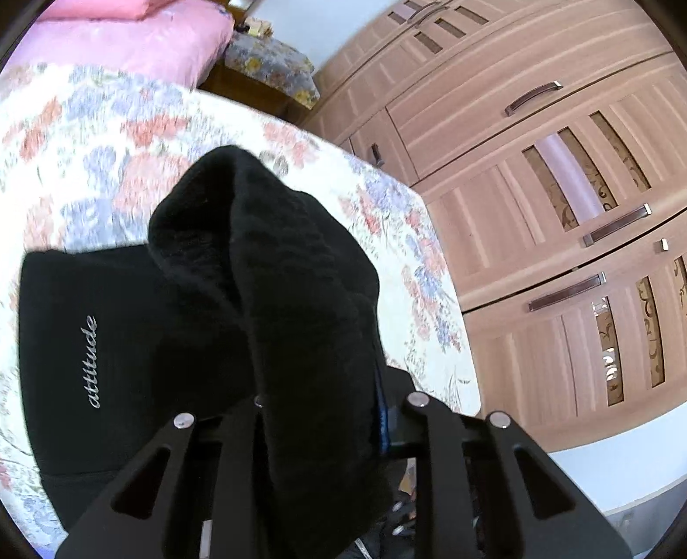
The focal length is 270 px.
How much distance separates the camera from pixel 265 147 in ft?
1.171

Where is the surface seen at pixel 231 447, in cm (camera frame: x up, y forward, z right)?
(-4.5, 5.8, -3.0)

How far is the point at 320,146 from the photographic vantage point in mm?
460

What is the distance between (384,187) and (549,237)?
403mm

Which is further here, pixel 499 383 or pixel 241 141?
pixel 499 383

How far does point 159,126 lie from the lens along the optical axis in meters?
0.237

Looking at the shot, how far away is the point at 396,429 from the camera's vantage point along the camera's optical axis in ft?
0.232

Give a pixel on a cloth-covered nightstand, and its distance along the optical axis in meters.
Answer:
(266, 65), 0.904 meters

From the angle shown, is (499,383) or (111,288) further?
(499,383)

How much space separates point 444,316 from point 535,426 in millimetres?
361

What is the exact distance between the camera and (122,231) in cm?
18.3

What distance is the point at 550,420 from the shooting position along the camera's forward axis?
41.0 cm

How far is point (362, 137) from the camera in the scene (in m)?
0.942

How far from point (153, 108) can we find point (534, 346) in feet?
2.674

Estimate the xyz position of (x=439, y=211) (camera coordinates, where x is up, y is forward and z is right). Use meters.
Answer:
(0.187, 0.692, 0.263)

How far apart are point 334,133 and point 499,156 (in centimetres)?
75.1

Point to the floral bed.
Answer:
(105, 139)

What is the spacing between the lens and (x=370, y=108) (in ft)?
3.045

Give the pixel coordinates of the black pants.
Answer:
[275, 310]

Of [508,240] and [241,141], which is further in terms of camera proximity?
[508,240]

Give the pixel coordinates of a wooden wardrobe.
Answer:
(563,214)
